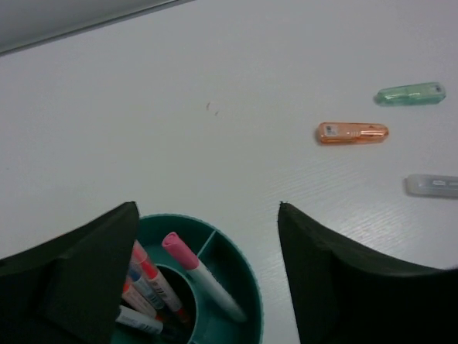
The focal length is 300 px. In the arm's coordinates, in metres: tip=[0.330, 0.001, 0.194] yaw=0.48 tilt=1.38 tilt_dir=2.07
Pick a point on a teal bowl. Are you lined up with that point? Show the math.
Teal bowl: at (256, 297)
Where the gripper would land if it went straight down: (222, 265)
Gap right in the image ~ 0.026 m
Gap up in the image ~ -0.028 m
Image right, in the arm's axes = (cos(yaw), sin(yaw)) = (cos(0.48), sin(0.48)) = (0.887, 0.462)
Image up, in the arm's axes = (-sin(yaw), cos(yaw)) = (-0.462, 0.887)
Move = gap right * image right + gap up * image up = 0.026 * (0.887, 0.462) + (-0.028) * (-0.462, 0.887) = (0.036, -0.013) m
Goal = tip + move = (0.330, 0.001) + (0.036, -0.013) = (0.366, -0.012) m
Distance to move = sqrt(0.036**2 + (-0.013)**2) = 0.038 m
Lined up (within 0.02 m)? 0.038 >= 0.02, so no
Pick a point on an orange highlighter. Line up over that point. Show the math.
Orange highlighter: at (352, 132)
Where the gripper would land if it went straight down: (222, 265)
Gap right in the image ~ 0.157 m
Gap up in the image ~ 0.163 m
Image right, in the arm's axes = (cos(yaw), sin(yaw)) = (cos(0.48), sin(0.48)) = (0.887, 0.462)
Image up, in the arm's axes = (-sin(yaw), cos(yaw)) = (-0.462, 0.887)
Move = gap right * image right + gap up * image up = 0.157 * (0.887, 0.462) + 0.163 * (-0.462, 0.887) = (0.064, 0.217) m
Goal = tip + move = (0.330, 0.001) + (0.064, 0.217) = (0.394, 0.218) m
Distance to move = sqrt(0.064**2 + 0.217**2) = 0.226 m
Lined up before the move (within 0.02 m)? 0.226 >= 0.02, so no
